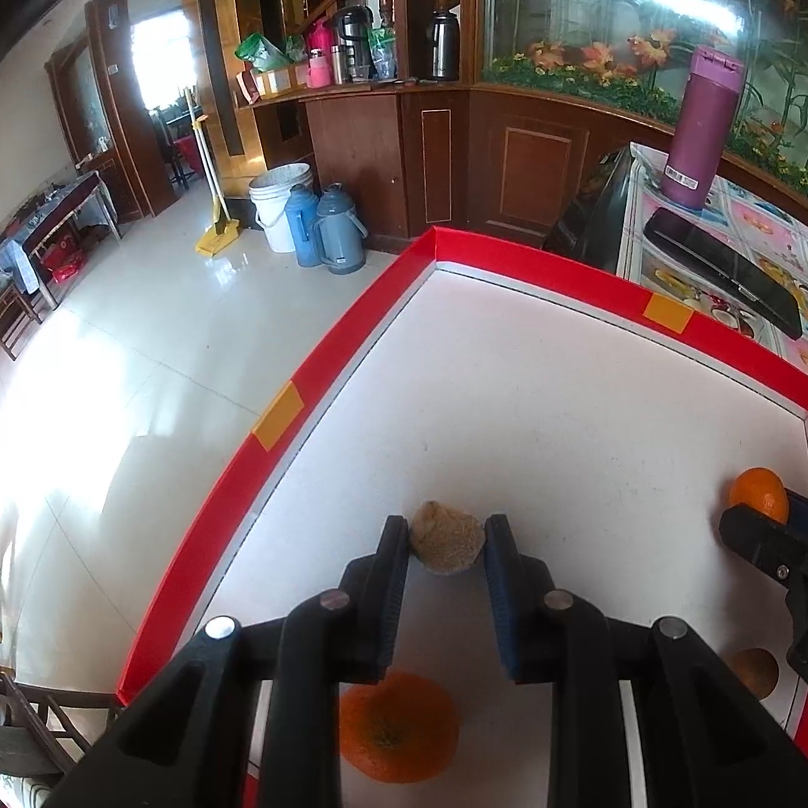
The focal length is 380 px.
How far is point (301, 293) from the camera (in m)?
1.378
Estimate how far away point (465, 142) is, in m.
1.085
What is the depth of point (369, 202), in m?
1.307
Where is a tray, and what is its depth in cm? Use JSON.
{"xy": [351, 348], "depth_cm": 16.1}
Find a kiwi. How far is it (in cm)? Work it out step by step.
Pixel: (447, 546)
Opposite edges: (410, 525), (479, 555)
Span in the image = sqrt((479 - 410)^2 + (555 - 525)^2) = 75 px
Physical span: about 2.4 cm
Depth = focal length * physical span / span in the image = 380 * 2.4 / 75 = 12.2 cm
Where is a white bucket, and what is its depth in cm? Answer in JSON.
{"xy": [280, 206], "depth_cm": 129.2}
